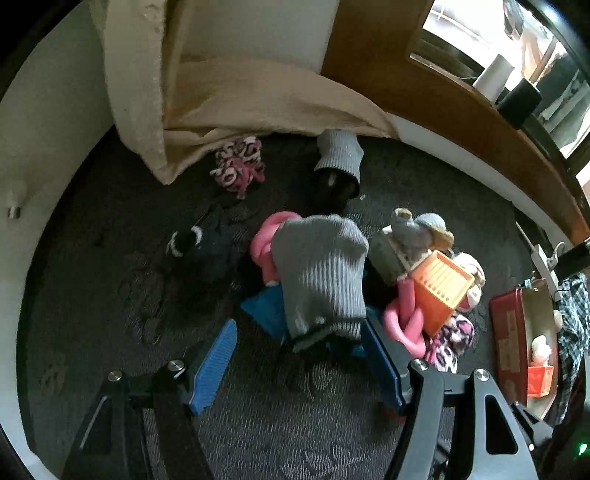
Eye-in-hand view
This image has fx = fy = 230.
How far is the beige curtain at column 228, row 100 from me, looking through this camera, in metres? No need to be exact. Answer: 0.22 m
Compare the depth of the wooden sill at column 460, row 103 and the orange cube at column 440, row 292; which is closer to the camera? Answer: the orange cube
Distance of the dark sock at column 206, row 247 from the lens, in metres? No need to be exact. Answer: 0.21 m
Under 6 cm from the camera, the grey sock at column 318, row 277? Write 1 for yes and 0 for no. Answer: 0
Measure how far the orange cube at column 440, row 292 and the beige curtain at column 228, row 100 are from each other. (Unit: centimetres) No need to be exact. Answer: 31 cm
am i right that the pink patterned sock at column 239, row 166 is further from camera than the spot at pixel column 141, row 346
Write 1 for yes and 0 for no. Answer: 1
